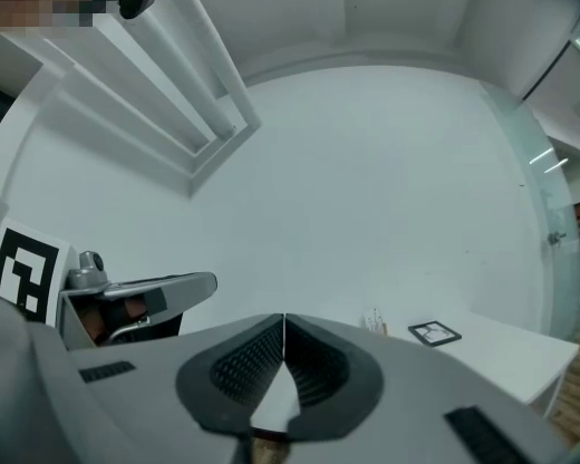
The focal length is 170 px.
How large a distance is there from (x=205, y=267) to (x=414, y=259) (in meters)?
1.052

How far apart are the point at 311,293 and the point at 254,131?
0.997m

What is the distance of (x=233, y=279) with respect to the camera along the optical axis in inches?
32.14

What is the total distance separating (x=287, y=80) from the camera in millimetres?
1003

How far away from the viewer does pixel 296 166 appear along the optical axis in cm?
85.6

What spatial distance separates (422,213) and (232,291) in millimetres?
1013

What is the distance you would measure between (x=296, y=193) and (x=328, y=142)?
0.348 m

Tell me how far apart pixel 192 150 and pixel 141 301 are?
4.133 feet

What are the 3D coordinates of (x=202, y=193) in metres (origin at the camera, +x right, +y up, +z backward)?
(-0.540, 0.239, -0.951)

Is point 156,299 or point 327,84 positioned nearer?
point 156,299

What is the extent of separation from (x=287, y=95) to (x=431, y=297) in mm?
1450

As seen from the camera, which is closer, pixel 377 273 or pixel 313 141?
pixel 377 273

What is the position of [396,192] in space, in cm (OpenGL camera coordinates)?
(51.7, 19.2, -73.1)

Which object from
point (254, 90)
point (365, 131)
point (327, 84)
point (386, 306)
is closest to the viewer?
point (386, 306)

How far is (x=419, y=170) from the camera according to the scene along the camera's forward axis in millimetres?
721

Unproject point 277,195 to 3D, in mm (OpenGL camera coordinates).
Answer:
(-65, 186, -847)

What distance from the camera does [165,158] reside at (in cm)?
82.6

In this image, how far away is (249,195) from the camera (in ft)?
2.888

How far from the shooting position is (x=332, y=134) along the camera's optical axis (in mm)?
849

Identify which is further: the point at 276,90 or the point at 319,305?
the point at 276,90

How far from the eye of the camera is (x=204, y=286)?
5.68 inches

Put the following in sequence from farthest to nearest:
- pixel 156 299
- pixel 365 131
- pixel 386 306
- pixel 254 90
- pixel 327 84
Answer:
1. pixel 254 90
2. pixel 327 84
3. pixel 365 131
4. pixel 386 306
5. pixel 156 299

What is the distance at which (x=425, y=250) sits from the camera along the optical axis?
65.8cm
